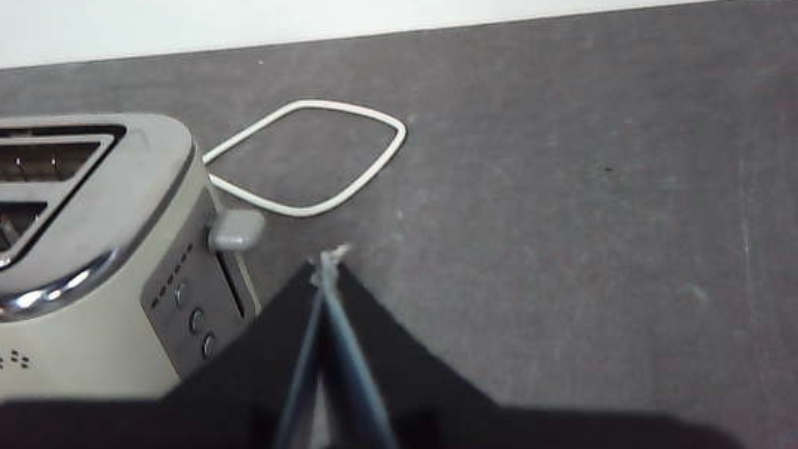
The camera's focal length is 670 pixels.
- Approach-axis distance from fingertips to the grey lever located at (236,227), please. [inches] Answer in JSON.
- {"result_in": 8.2}
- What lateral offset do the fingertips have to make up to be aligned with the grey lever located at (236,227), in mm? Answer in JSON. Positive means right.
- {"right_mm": -53}
